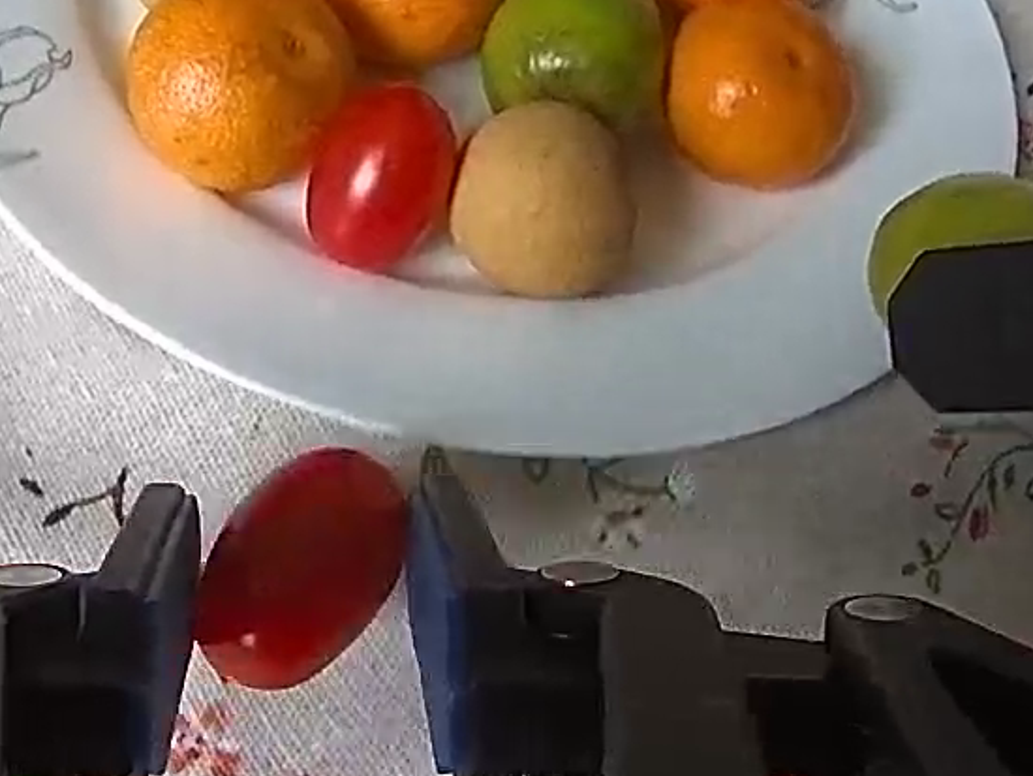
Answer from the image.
> Tell me how wide the red fruit seen at <307, 564> is. (in centimeters)
Around 1.8 cm.
> Figure out whether the white plate or the red fruit seen at <307, 564> is nearer the camera.
The red fruit.
> Guess the length of the red fruit seen at <307, 564>. (in centimeters)
Around 2.8 cm.
